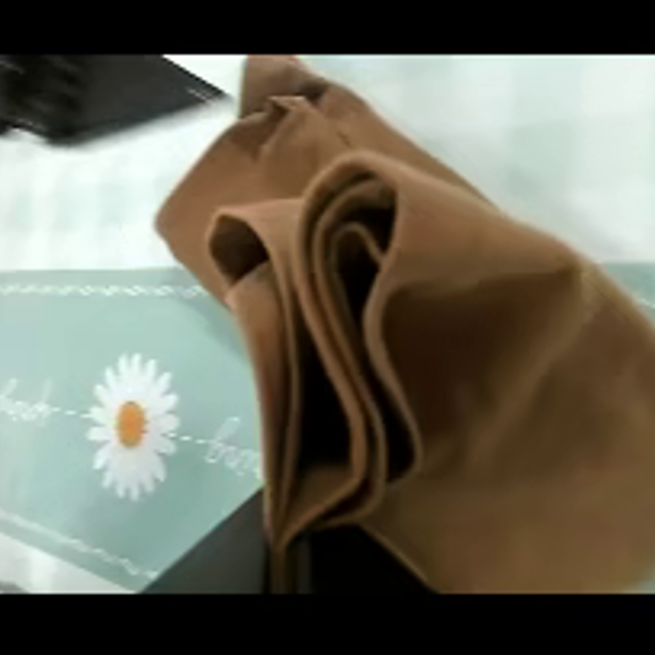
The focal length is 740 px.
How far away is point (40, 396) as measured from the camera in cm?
70.8

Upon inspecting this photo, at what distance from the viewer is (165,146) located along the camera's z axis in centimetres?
62.9

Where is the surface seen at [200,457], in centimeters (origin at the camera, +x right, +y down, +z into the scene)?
(-9.8, 10.0, 55.9)

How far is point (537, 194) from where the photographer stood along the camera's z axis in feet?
1.38

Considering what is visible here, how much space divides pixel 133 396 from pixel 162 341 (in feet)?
0.19

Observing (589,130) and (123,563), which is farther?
(123,563)

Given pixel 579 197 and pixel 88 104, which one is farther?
pixel 88 104

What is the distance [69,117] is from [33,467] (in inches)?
13.65

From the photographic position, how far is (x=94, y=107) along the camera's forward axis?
0.70m

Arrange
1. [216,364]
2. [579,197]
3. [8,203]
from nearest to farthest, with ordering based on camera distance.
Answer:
1. [579,197]
2. [216,364]
3. [8,203]

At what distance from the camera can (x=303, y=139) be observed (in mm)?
501

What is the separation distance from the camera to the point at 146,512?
590 millimetres

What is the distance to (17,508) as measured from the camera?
0.71 meters

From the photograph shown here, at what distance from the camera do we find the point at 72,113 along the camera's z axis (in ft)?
2.36

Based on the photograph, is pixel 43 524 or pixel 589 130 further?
pixel 43 524

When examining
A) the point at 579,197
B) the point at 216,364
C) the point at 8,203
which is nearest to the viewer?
the point at 579,197

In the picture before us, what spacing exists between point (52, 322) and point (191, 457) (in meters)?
0.24

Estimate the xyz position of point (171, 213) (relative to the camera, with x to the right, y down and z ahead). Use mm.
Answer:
(-122, -89, 573)

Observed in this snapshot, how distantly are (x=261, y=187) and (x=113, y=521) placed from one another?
0.31 metres

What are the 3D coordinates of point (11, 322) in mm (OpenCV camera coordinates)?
(-334, -5, 758)

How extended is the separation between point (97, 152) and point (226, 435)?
320 mm

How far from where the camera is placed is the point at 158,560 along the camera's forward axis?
0.57m

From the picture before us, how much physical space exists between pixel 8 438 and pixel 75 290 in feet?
0.59
